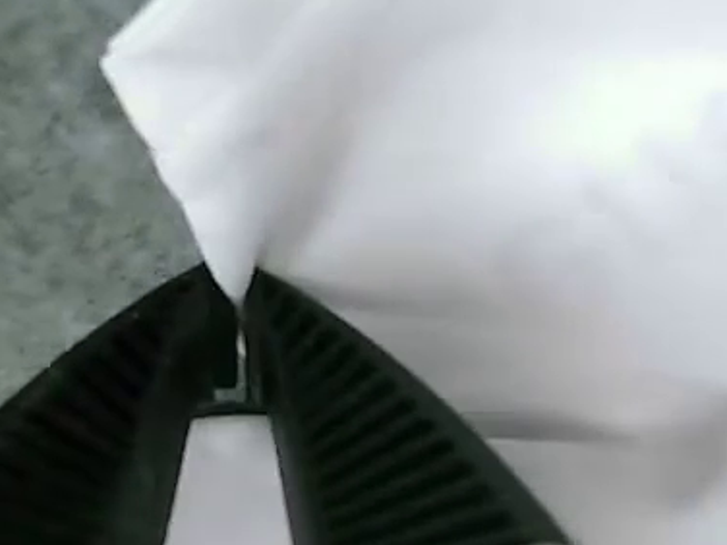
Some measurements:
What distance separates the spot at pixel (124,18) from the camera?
11.4 centimetres.
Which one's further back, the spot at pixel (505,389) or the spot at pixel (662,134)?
The spot at pixel (505,389).
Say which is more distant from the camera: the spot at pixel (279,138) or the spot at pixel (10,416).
The spot at pixel (279,138).
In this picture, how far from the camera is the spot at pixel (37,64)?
12.0 centimetres.
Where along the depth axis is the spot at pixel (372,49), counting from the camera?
11.9 centimetres.
